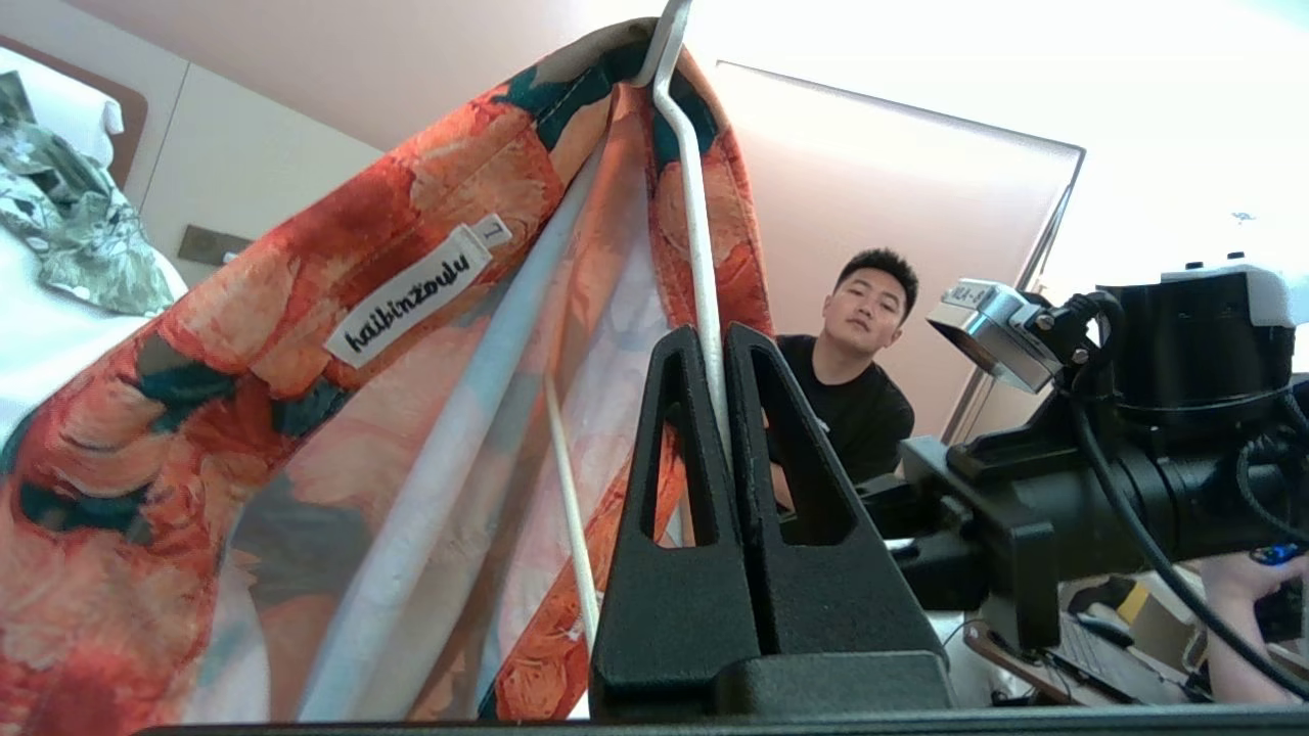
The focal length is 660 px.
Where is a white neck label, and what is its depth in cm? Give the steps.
Location: (414, 291)
Edge pixels: (403, 271), (435, 312)
Size in the image = sqrt((435 - 403)**2 + (312 - 271)**2) = 52 px
Real size ~ 1.3 cm
Depth = focal length * real size / size in the image = 660 * 1.3 / 52 = 16.5 cm
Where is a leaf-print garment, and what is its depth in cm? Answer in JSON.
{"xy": [71, 236], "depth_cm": 77.0}
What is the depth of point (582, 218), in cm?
17.5
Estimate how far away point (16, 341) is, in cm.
70.4
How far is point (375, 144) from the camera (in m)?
1.920
